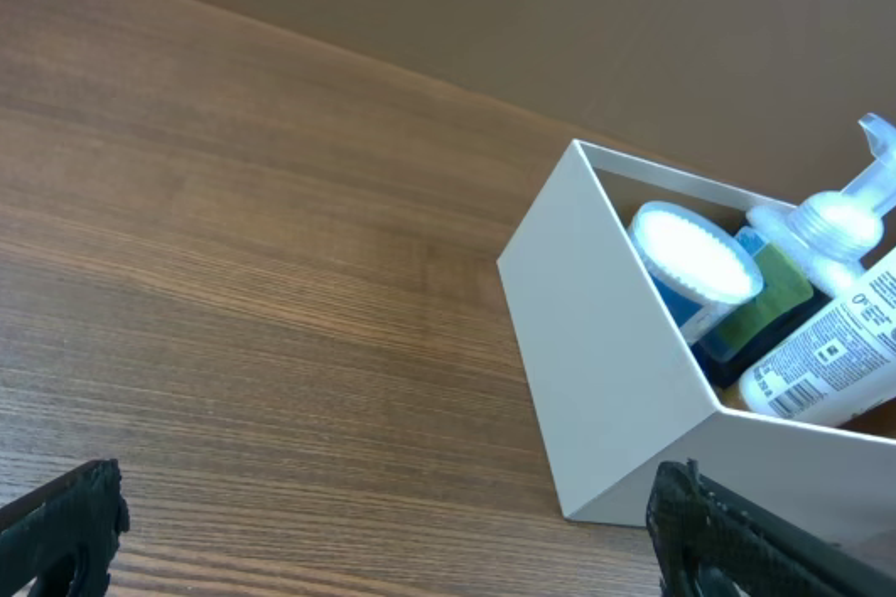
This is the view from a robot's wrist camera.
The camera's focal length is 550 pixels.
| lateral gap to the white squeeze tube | 23.6 centimeters right. |
